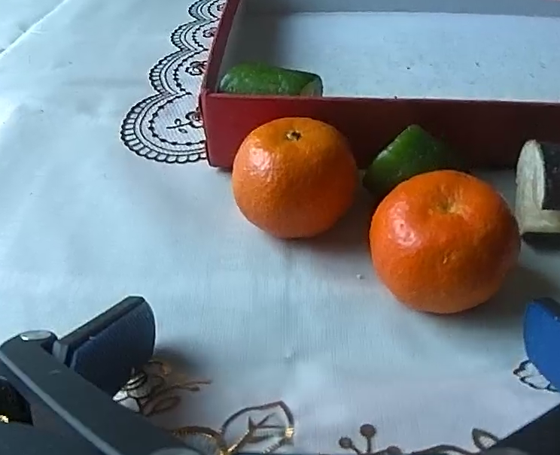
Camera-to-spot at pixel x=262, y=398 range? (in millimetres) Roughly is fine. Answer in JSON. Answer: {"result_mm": 146}
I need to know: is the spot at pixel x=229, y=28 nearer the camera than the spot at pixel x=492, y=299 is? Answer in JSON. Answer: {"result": false}
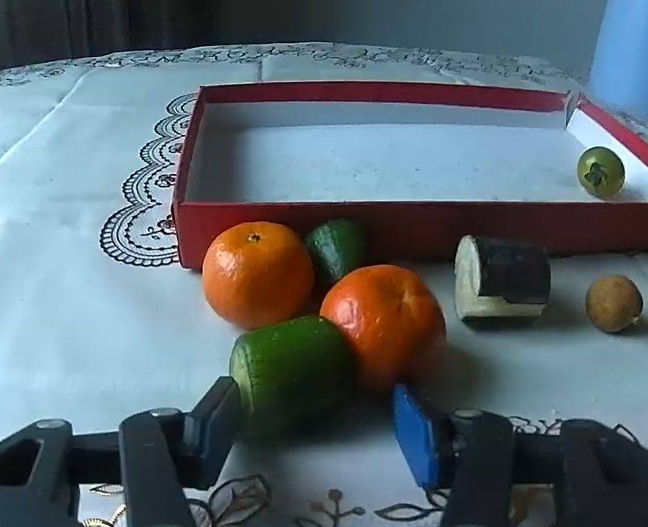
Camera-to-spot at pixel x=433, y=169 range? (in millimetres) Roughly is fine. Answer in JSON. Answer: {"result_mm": 325}
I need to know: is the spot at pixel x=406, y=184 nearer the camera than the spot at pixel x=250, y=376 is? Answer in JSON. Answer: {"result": false}
